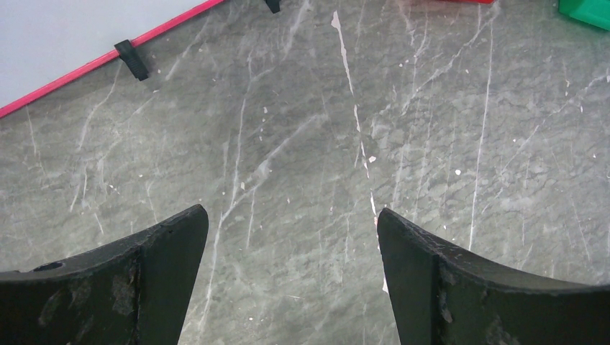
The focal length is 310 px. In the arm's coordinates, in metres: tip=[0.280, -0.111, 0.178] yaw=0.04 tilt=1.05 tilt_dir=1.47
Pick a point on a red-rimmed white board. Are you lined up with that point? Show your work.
Red-rimmed white board: at (60, 34)
Spot straight below the gripper: (257, 214)
Offset right in the image ≈ -0.170 m
Offset up in the image ≈ 0.144 m
Image right, in the arm's axes = (cos(yaw), sin(yaw)) = (cos(0.04), sin(0.04)) = (0.999, 0.040)
Image up, in the arm's axes = (-sin(yaw), cos(yaw)) = (-0.040, 0.999)
Move = offset right · image right + offset up · image up = -0.170 · (0.999, 0.040) + 0.144 · (-0.040, 0.999) = (-0.176, 0.137) m
Goal = tip + move = (0.280, -0.111) + (-0.176, 0.137) = (0.104, 0.026) m
Distance to move = √((-0.176)² + 0.137²) = 0.223 m
Lined up (within 0.02 m)? 0.223 ≥ 0.02, so no
